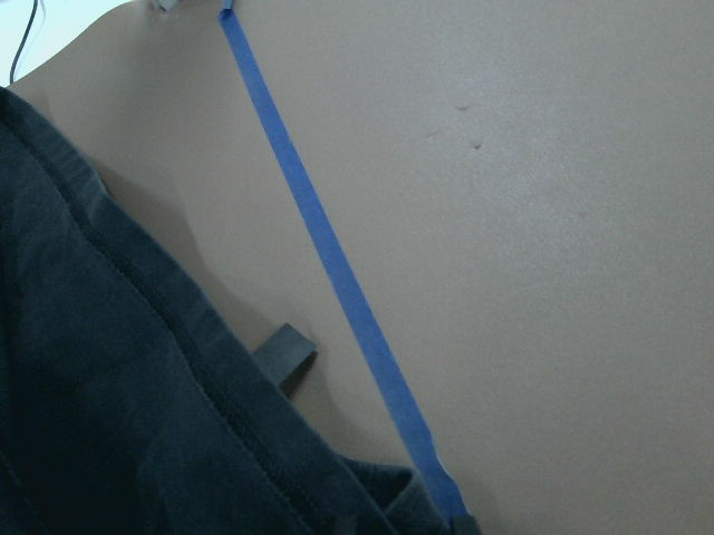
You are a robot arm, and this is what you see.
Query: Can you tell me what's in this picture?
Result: A dark piece of stitched fabric with a small tab sticking out lies on a plain tan surface, next to a long strip of blue tape.
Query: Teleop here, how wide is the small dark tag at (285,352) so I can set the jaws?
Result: 20 mm
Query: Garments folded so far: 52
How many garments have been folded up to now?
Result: So far, 52 garments have been folded.
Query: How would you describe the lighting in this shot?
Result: Rather dim and muted
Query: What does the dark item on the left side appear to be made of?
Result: It appears to be made of soft woven or knitted fabric.
